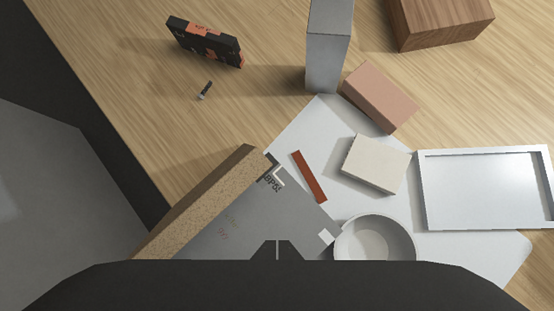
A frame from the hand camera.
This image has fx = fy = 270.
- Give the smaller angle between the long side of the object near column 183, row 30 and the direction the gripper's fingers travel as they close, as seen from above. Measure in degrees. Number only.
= 23
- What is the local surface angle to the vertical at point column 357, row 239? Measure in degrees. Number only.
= 90
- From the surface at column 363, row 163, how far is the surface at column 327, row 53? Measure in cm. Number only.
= 12.5
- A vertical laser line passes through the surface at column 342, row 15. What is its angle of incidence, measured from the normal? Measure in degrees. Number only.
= 0
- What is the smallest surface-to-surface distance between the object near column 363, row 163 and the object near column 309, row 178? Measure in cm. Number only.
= 2.8
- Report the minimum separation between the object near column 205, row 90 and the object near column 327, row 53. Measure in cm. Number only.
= 12.1
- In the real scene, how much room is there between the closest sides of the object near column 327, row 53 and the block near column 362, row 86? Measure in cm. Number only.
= 0.6
